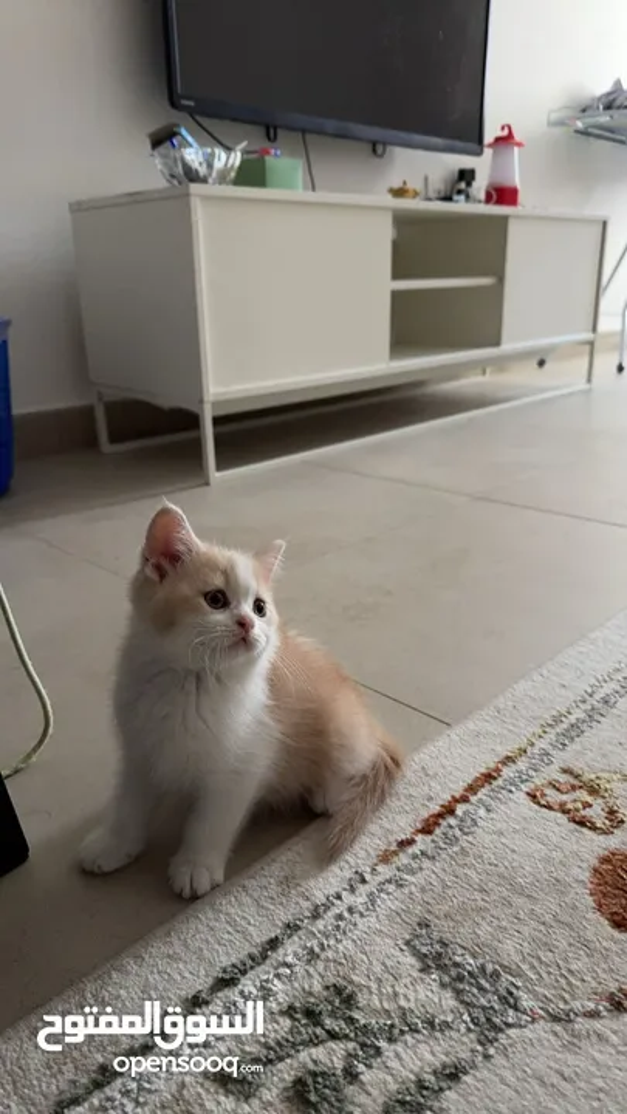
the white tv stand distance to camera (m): 2.53
